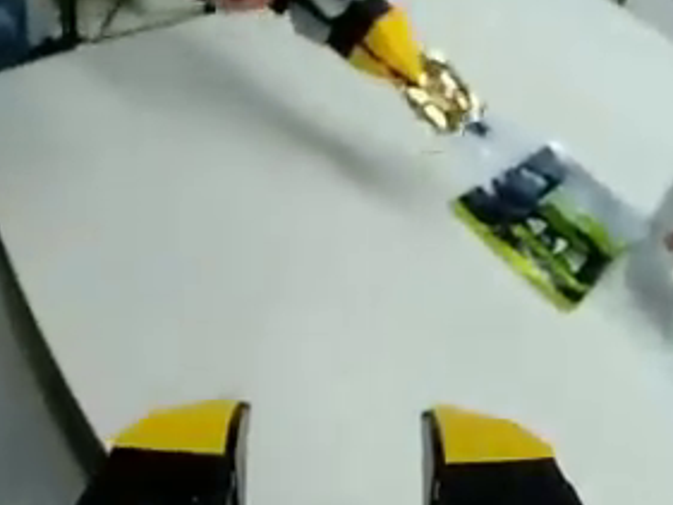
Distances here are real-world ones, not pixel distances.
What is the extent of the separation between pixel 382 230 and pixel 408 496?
16.8 centimetres

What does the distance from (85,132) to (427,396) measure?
0.960ft

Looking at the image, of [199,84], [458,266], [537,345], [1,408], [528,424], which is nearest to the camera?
[1,408]

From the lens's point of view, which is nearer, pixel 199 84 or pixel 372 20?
pixel 372 20

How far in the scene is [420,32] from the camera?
1.791ft

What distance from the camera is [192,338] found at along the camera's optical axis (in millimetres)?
251

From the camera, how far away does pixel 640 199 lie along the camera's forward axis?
0.406 metres

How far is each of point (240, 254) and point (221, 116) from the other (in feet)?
0.451

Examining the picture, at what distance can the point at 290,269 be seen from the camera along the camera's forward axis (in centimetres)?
29.2

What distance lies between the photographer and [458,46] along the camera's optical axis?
0.541 metres

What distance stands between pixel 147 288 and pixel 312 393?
0.105 meters

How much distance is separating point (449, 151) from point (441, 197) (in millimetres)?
57

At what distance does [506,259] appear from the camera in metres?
0.326

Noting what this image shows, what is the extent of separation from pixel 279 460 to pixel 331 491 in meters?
0.028

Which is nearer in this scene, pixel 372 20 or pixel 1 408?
pixel 1 408

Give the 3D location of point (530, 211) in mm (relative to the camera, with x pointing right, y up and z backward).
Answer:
(144, 27, -357)

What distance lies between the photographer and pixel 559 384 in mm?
269

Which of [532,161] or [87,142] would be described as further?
[532,161]

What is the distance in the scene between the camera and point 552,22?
2.252 ft

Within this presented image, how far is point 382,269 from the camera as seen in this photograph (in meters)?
0.305

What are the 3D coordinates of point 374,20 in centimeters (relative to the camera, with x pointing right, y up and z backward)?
(2.5, 14.6, -29.6)

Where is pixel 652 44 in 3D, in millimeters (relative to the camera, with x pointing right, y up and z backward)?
(609, 370, -769)

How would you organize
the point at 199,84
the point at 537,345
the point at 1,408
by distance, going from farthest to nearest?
the point at 199,84
the point at 537,345
the point at 1,408
